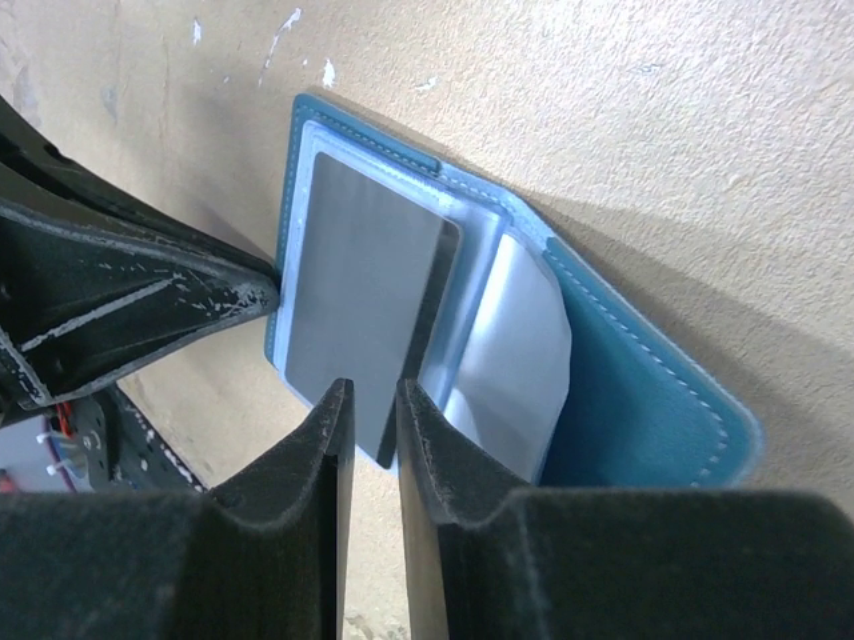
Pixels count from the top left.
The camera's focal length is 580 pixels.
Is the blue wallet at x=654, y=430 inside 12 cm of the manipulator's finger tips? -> yes
